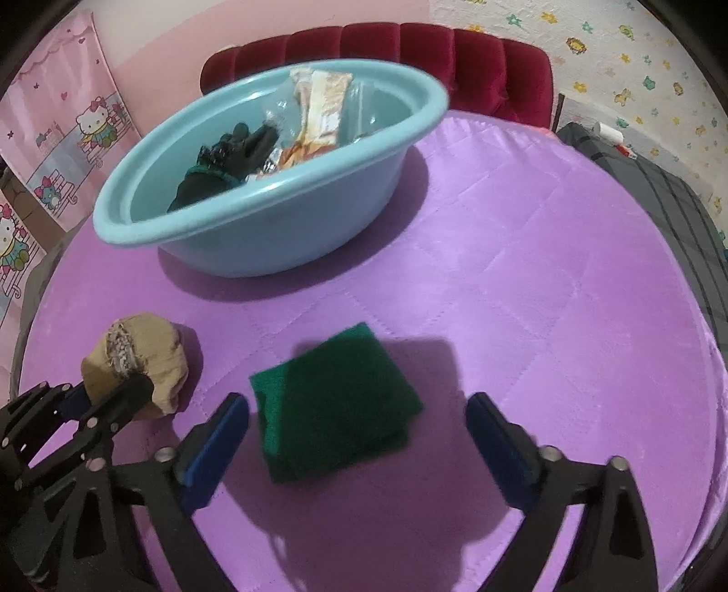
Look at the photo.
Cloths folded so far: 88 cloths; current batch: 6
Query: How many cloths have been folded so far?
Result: 88 cloths
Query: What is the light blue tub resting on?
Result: The light blue tub is on a table with a purple quilted cover.
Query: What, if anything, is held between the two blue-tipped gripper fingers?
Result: The two blue-tipped fingers are not holding anything.
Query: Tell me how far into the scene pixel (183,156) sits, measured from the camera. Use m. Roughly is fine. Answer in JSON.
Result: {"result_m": 0.21}
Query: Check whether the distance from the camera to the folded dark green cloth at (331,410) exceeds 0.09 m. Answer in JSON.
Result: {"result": true}
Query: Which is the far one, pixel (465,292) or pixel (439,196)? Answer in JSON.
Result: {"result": "pixel (439,196)"}
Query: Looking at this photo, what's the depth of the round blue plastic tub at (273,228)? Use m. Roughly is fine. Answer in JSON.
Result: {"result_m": 0.12}
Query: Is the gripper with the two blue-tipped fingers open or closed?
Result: It is open.
